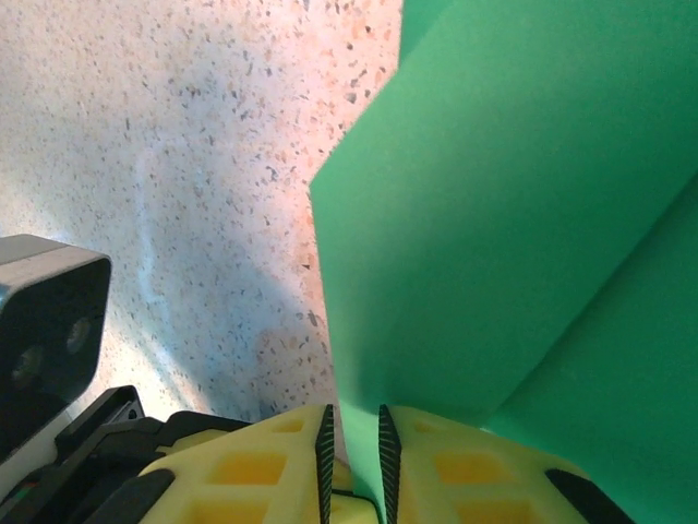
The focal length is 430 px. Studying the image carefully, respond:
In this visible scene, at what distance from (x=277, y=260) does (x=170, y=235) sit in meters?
0.075

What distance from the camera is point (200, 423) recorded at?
0.142 metres

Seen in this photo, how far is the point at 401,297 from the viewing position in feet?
0.328

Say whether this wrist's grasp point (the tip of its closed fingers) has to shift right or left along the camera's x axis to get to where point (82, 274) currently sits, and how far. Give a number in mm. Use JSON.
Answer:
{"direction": "left", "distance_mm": 72}

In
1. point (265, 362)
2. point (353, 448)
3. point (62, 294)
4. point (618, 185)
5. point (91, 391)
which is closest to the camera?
point (618, 185)

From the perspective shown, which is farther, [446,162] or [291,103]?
[291,103]

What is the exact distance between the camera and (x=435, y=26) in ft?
0.266

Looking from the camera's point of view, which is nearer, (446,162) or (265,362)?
(446,162)

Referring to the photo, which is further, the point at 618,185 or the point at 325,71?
the point at 325,71

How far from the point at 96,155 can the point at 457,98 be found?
217 millimetres

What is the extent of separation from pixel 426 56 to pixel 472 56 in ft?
0.033

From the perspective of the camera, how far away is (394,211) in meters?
0.096

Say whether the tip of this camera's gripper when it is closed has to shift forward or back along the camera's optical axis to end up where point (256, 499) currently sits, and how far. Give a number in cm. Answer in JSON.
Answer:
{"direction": "back", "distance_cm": 3.7}

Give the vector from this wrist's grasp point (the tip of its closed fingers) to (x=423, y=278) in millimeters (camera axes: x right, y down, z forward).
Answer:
(15, -32, 2)

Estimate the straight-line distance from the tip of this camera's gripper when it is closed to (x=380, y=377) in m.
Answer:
0.020

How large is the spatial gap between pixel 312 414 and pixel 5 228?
530mm

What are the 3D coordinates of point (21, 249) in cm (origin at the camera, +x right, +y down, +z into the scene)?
(-8.1, -0.4, 10.4)

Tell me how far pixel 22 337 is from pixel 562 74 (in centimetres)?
12.0

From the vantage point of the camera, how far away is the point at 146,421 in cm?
14.0

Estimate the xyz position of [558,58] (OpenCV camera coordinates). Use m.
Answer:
(0.033, -0.033, 0.068)

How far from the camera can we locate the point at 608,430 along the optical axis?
3.03 inches

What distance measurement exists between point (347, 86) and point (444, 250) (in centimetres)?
4.7

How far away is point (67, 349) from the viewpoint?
0.113 meters

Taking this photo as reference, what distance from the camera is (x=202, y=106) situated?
0.148m

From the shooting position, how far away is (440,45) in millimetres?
81

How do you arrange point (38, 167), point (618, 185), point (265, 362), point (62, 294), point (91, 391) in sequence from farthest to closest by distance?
point (91, 391) → point (38, 167) → point (265, 362) → point (62, 294) → point (618, 185)

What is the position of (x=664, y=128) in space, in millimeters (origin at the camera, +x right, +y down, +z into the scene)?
(45, -20, 61)
